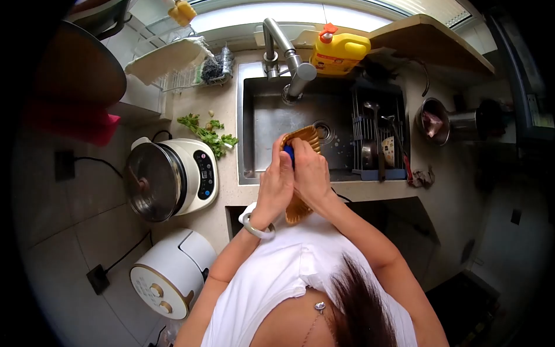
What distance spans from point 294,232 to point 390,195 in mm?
498

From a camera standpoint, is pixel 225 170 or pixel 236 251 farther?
pixel 225 170

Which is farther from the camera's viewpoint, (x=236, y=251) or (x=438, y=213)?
(x=438, y=213)

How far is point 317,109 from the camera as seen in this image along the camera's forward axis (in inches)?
36.59

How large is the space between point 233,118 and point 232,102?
0.062 m

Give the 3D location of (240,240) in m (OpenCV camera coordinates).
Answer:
(-0.071, 0.128, 0.323)

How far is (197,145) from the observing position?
0.548 m

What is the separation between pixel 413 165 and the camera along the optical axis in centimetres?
59.3

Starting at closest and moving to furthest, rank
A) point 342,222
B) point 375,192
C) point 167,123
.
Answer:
point 342,222 < point 167,123 < point 375,192

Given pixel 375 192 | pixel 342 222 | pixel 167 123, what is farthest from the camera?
pixel 375 192

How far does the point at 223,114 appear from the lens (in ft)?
1.917

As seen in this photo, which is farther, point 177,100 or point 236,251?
point 177,100

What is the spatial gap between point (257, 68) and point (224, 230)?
0.597 meters

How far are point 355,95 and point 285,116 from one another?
32.7cm

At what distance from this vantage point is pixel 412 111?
0.565m

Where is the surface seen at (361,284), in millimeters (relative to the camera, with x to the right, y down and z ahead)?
(106, 141, 180)

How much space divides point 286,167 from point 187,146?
0.410 m

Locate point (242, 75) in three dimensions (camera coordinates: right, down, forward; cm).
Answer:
(-12.7, -34.9, 56.9)

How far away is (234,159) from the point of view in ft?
1.976

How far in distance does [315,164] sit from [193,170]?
410mm

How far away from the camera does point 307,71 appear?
0.210 m

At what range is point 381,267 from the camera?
10.91 inches

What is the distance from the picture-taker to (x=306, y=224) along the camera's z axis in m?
0.390
